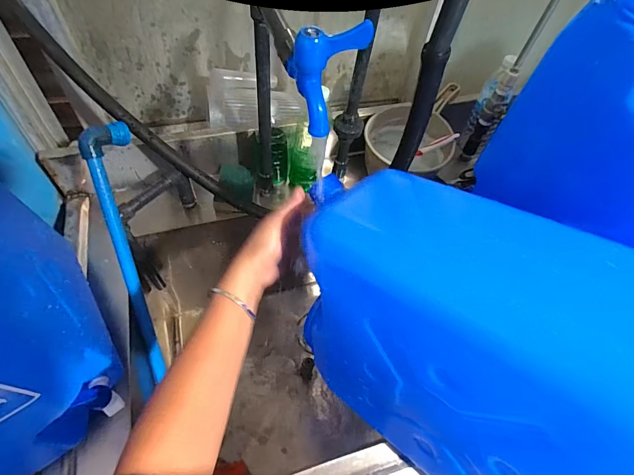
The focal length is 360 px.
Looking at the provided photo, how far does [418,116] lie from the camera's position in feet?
1.316

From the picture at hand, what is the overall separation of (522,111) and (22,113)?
0.775 metres

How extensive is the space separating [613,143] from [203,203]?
2.003ft

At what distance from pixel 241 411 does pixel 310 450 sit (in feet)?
0.568

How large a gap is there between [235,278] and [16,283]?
20.2 centimetres

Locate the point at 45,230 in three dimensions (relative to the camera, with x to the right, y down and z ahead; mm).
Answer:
(-380, -10, 511)

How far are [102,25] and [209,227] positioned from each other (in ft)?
1.657

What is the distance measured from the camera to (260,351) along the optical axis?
2.804 feet

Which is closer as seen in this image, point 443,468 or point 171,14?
point 443,468

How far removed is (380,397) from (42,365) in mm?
347

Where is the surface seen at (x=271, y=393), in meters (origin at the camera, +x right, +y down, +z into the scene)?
(-0.104, 0.354, 0.828)

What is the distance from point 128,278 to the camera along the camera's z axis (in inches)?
22.50

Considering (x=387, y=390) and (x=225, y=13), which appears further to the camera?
(x=225, y=13)

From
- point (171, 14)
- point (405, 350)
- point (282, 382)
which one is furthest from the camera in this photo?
point (282, 382)

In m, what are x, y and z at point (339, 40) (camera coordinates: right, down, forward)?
(0.019, -0.168, 0.310)

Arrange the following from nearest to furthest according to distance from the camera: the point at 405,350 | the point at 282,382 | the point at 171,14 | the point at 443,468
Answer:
the point at 405,350 < the point at 443,468 < the point at 171,14 < the point at 282,382

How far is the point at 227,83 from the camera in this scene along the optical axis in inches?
26.79

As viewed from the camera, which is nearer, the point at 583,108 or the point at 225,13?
the point at 583,108

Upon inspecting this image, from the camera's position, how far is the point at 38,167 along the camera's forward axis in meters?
0.660

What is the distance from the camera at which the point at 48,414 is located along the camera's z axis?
35.9 cm

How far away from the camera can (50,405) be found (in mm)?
356

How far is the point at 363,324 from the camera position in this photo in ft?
1.214

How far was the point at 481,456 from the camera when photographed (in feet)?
1.109
